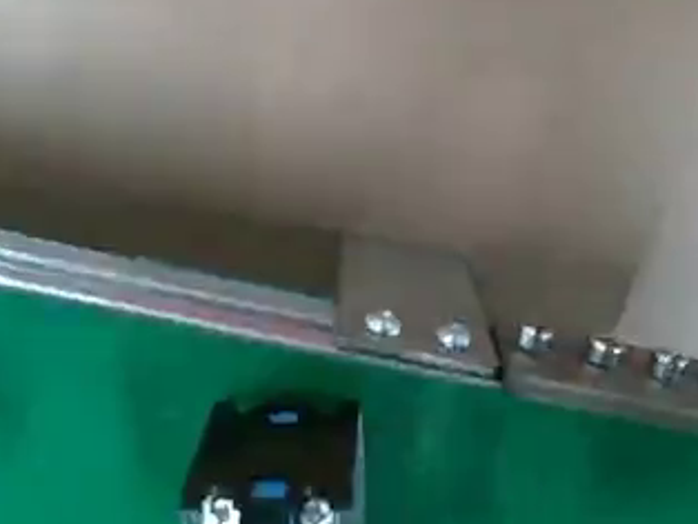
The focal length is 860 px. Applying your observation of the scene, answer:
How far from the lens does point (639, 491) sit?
0.183 m

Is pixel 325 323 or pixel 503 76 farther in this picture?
pixel 503 76

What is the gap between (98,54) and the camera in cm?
22.0

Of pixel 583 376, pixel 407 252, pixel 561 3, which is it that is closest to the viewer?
pixel 583 376

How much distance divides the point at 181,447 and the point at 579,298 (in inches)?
4.67

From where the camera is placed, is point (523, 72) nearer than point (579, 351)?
No

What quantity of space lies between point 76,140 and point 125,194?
19 millimetres

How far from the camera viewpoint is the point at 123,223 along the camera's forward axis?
23.6 centimetres

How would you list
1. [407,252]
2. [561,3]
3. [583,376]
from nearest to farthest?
[583,376] → [561,3] → [407,252]

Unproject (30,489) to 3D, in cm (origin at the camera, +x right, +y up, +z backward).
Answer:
(-7.1, -5.0, -18.9)

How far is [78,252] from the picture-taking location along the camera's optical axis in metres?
0.193

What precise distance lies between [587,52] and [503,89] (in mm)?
23

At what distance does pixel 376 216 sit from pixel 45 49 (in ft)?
0.318

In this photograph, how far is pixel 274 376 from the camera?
0.177m

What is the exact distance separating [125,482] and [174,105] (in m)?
0.097

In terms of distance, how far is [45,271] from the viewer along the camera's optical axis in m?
0.178

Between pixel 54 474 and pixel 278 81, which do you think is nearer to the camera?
pixel 54 474

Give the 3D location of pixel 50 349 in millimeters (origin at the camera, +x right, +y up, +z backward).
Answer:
(-62, -18, -177)

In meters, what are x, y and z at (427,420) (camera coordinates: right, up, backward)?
(0.016, -0.033, -0.179)

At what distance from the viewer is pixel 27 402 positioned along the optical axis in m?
0.181

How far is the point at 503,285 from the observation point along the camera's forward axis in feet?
0.787

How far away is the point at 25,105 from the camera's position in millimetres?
225
